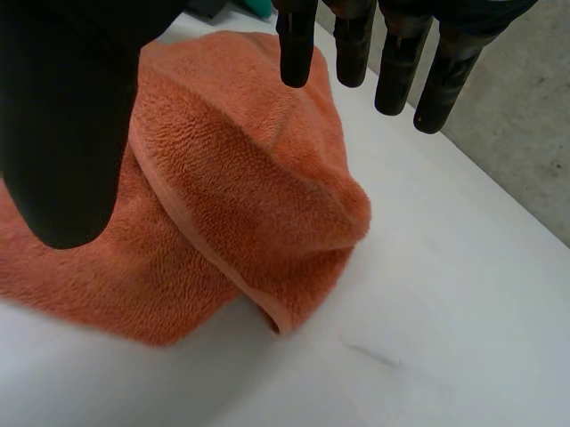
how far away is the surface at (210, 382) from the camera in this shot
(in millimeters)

163 millimeters.

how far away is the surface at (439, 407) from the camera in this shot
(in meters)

0.21 meters.

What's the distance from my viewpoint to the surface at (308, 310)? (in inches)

8 inches.

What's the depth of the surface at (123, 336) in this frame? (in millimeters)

158 millimeters.

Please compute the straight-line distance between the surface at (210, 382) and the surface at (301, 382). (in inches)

2 inches.

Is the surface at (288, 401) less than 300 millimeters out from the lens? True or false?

True.

